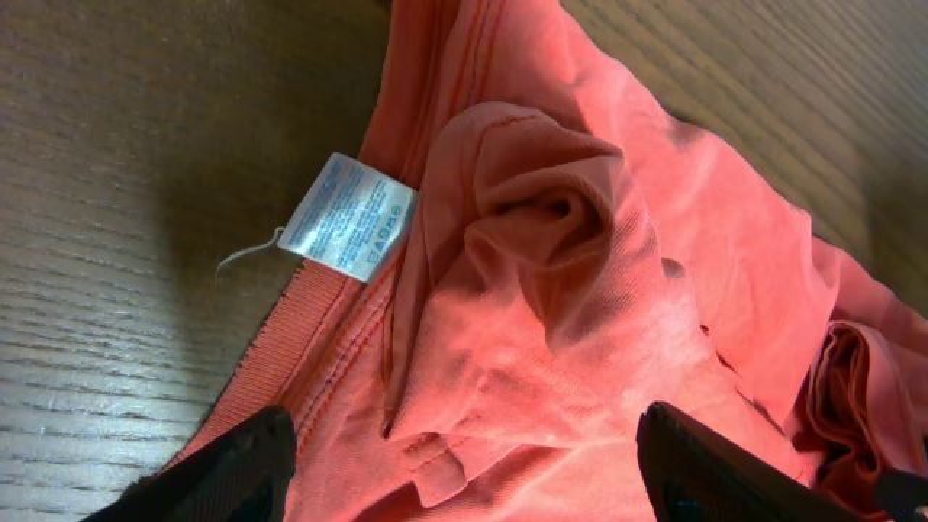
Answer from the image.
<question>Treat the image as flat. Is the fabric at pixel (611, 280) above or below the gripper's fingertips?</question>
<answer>above</answer>
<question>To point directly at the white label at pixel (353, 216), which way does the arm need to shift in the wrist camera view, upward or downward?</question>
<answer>up</answer>
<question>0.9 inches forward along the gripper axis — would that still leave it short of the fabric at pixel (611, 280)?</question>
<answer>yes</answer>
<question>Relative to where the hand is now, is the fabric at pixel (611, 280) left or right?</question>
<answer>right</answer>
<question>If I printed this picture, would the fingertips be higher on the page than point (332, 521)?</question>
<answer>yes</answer>
